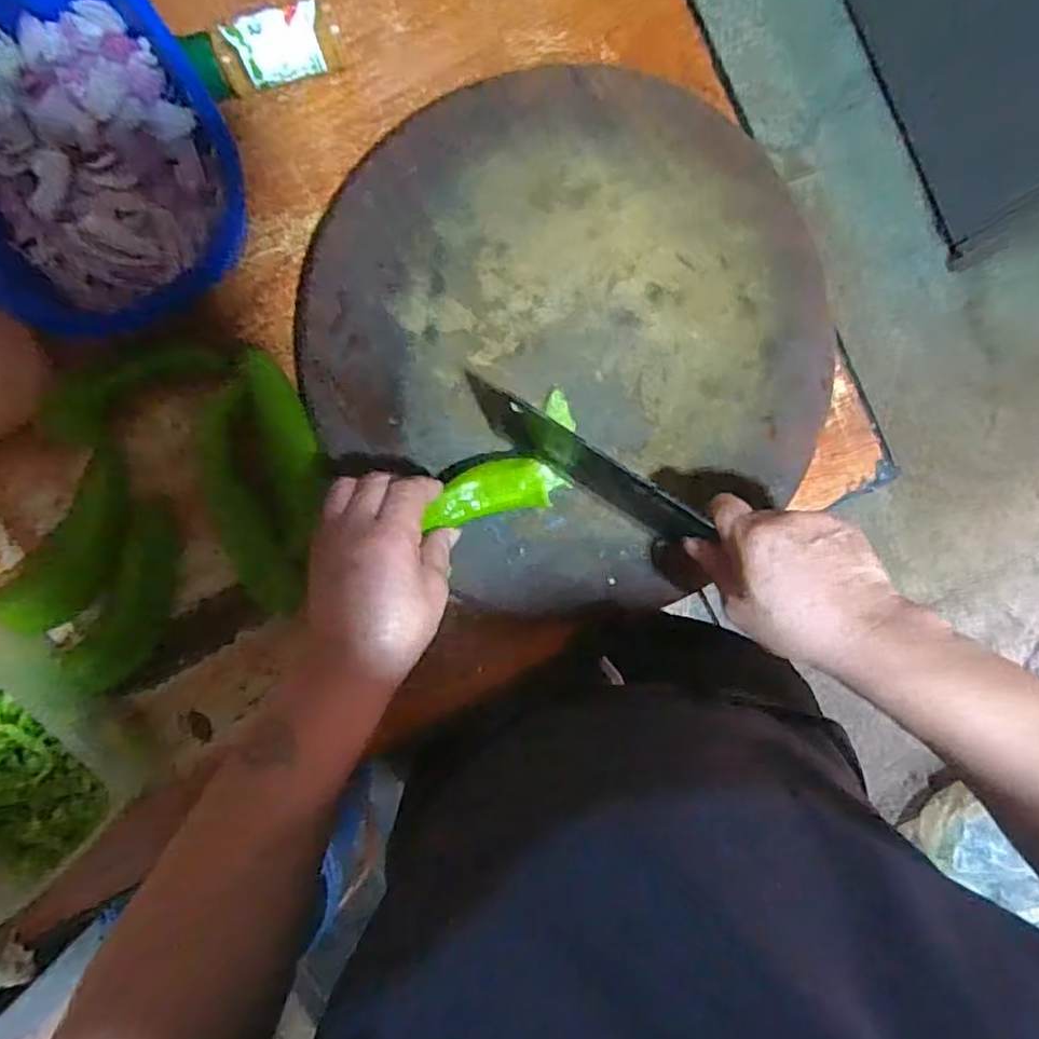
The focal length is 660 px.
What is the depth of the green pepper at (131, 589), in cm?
47.0
